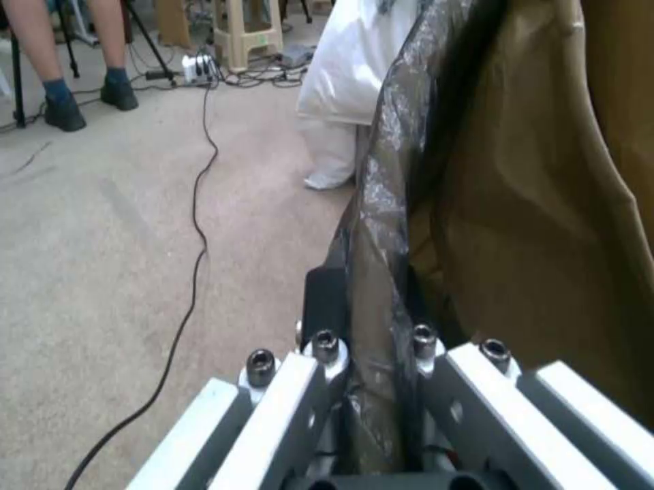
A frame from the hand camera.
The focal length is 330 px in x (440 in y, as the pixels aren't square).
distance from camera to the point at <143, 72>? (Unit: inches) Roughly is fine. Roughly 78in.
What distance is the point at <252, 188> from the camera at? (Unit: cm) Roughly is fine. Somewhere near 110cm.
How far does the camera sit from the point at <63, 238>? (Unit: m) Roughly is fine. 0.92m.
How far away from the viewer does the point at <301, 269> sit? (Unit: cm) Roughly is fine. Close to 84cm.
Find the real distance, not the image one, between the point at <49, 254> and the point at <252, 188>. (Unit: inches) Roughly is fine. Just about 22in.
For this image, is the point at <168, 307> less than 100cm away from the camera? Yes
